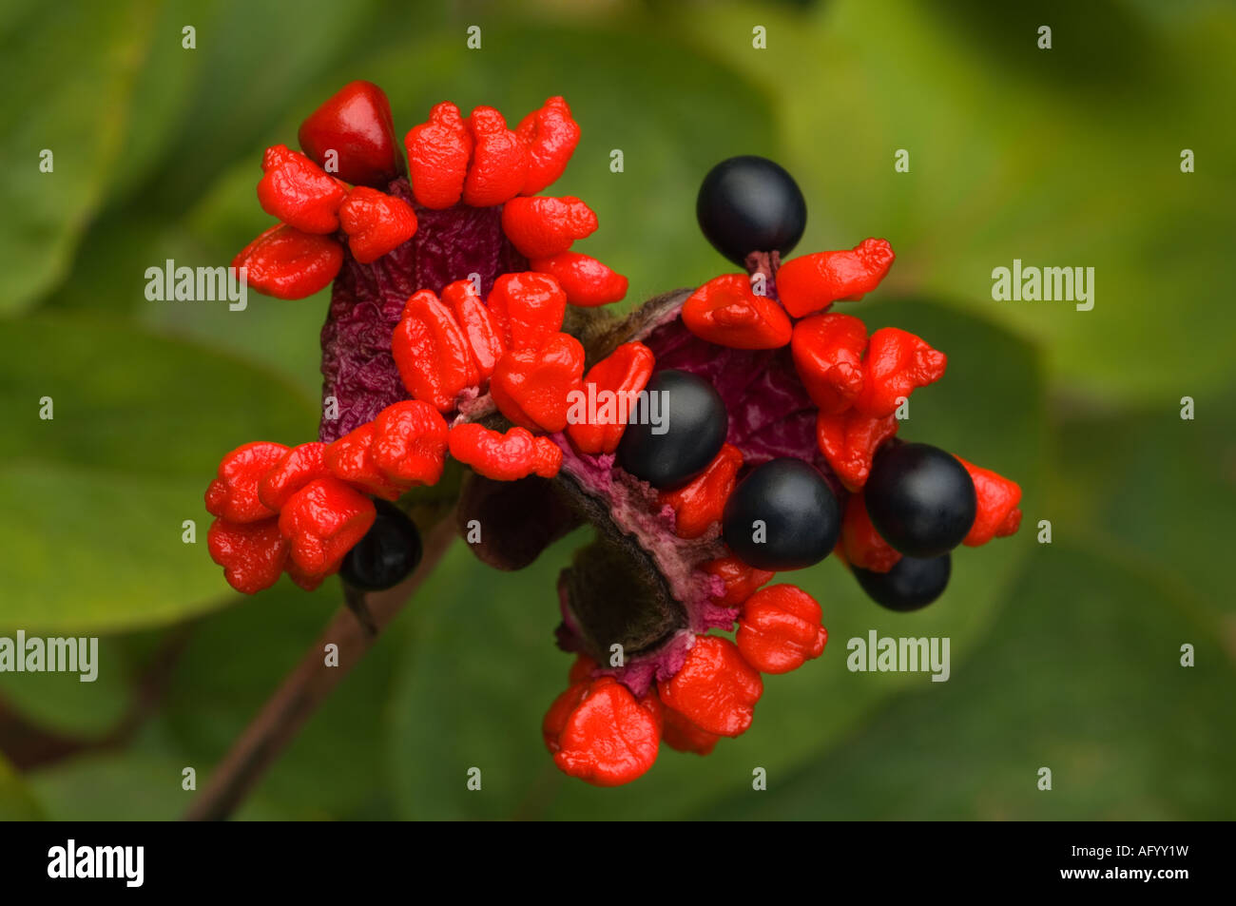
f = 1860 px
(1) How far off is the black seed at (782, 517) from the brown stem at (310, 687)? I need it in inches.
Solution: ~2 in.
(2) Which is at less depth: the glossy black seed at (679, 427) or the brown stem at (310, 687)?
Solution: The glossy black seed.
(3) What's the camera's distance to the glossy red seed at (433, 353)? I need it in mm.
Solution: ~117 mm.
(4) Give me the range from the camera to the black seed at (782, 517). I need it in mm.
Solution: ~114 mm.
